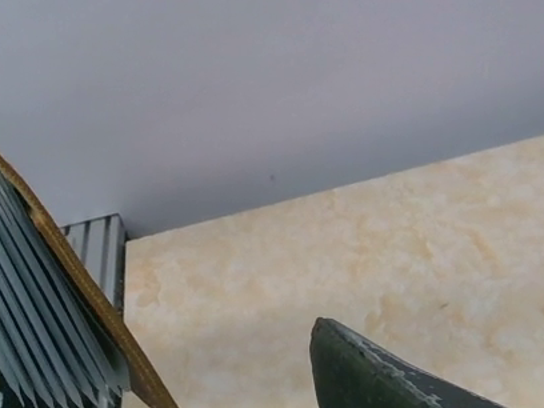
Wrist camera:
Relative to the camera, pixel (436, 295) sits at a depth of 57.7 centimeters.
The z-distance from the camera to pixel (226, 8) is 62.4 centimeters.
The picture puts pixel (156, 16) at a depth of 61.5 centimeters.
